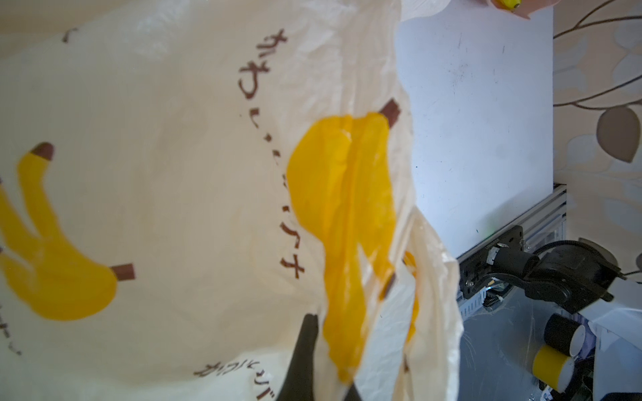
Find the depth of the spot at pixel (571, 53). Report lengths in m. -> It's 0.486 m away.
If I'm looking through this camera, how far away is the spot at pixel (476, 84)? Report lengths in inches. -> About 15.3 in from the camera.
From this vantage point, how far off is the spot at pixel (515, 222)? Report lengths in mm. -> Depth: 485 mm.
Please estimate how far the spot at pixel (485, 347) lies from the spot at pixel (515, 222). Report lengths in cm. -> approx 26.4 cm
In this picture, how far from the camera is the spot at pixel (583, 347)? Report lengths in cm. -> 64.2 cm, roughly.
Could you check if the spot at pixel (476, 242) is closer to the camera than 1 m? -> Yes.
